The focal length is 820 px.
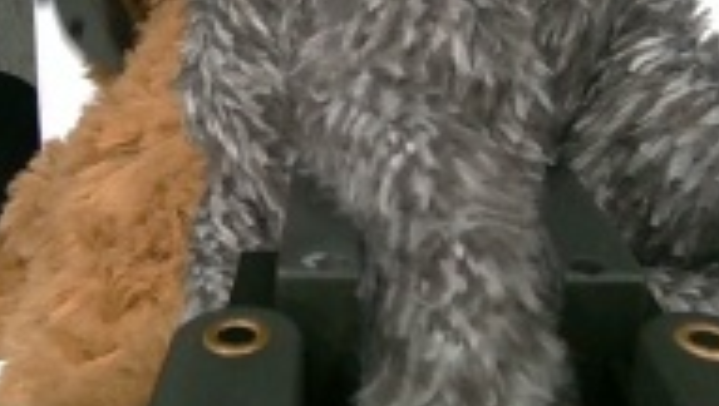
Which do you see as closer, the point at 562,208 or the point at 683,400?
the point at 683,400

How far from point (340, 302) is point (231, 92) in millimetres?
42

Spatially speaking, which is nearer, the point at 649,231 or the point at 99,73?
the point at 649,231

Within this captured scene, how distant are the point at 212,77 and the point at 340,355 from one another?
0.159 ft

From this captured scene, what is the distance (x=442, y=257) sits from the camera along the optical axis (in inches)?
2.98

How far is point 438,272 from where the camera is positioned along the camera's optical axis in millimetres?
75

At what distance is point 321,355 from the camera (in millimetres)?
78

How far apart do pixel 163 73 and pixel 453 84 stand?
94mm

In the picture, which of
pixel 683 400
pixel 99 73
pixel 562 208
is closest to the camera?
pixel 683 400

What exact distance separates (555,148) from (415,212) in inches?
1.06

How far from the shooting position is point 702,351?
70 millimetres

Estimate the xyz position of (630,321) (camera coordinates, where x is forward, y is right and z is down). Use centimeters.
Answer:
(7.7, 2.5, 1.1)

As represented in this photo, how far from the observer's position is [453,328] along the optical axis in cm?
7.2

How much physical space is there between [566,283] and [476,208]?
1.1 cm

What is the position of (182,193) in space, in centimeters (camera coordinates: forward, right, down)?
(15.1, -3.3, -0.2)

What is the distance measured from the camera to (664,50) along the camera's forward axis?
103 mm

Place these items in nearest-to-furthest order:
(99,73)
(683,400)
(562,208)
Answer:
(683,400), (562,208), (99,73)

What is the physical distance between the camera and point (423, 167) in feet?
0.267

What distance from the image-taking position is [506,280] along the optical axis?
0.245 feet

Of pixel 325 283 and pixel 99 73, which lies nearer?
pixel 325 283

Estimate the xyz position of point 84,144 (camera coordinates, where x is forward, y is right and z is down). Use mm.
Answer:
(167, -57, -12)

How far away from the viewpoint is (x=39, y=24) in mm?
311
